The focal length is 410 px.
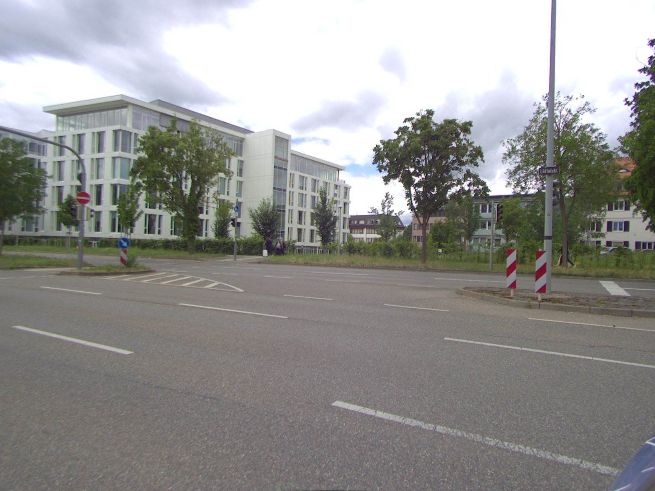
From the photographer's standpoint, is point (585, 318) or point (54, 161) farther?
point (54, 161)

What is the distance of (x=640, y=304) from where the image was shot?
9100 millimetres

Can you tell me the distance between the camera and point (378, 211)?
1487 inches

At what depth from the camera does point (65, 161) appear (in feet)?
192

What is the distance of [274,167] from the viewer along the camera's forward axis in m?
67.8

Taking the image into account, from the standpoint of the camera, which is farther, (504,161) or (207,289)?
(504,161)

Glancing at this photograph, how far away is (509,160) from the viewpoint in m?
21.0

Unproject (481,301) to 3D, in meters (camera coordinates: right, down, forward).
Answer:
(3.88, 1.36, 10.17)

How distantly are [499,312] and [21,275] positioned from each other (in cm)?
1653

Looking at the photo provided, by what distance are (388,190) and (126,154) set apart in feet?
124

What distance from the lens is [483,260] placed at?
75.7 feet

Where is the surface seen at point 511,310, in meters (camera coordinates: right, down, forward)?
(4.05, 1.37, 8.90)

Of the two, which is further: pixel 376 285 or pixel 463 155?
pixel 463 155

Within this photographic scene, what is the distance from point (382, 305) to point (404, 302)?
0.82 m

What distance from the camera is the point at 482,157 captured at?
22.1 m

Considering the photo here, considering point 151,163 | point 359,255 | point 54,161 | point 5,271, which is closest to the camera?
point 5,271

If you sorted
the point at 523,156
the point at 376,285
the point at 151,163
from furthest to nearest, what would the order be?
the point at 151,163 > the point at 523,156 > the point at 376,285

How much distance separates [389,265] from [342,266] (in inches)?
101

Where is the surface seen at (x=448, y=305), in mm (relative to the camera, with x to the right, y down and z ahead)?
(2832, 1351, 9437)

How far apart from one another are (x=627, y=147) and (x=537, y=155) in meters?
5.28

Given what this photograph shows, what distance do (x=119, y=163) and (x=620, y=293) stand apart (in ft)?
189

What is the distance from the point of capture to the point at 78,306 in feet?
27.6

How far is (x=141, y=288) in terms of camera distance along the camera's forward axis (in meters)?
11.8
